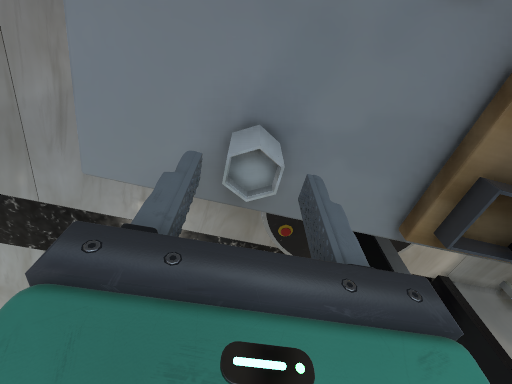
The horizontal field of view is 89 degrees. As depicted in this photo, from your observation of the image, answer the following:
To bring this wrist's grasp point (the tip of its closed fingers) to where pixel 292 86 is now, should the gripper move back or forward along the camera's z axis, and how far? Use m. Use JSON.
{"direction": "forward", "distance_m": 0.022}

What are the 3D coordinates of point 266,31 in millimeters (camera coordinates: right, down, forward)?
(7, -104, 169)

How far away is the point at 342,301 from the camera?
7.0cm

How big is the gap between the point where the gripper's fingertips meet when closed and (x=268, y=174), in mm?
19

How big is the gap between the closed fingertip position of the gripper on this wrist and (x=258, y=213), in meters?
0.989

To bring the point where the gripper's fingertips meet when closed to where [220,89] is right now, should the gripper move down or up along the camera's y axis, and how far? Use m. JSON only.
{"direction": "up", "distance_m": 0.064}

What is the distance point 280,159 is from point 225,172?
0.037 metres

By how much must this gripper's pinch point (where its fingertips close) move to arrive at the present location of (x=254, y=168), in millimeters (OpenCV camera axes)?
(1, -6, 12)

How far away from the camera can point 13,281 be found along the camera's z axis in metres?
1.392

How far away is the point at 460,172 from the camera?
202mm

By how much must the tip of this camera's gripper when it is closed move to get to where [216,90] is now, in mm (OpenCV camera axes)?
(-26, -64, 23)

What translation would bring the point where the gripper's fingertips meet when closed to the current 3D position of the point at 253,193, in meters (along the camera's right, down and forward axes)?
(0.000, 0.011, 0.017)

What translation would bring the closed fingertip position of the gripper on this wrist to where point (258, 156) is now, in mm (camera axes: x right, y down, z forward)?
(4, -14, 8)

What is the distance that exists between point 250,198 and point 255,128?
0.051m

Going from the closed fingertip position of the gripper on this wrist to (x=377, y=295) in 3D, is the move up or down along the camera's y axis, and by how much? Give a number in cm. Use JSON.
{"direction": "down", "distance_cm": 3.9}

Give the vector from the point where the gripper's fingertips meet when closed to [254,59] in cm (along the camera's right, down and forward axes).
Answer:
(0.1, -8.1, 1.3)

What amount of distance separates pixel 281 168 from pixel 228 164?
3.4cm

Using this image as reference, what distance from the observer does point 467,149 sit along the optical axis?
0.650ft

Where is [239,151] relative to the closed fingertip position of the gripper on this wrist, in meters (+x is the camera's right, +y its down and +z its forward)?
(-0.008, -0.015, -0.004)

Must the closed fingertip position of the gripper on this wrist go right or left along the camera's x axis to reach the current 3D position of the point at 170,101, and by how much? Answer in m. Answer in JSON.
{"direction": "left", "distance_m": 0.061}
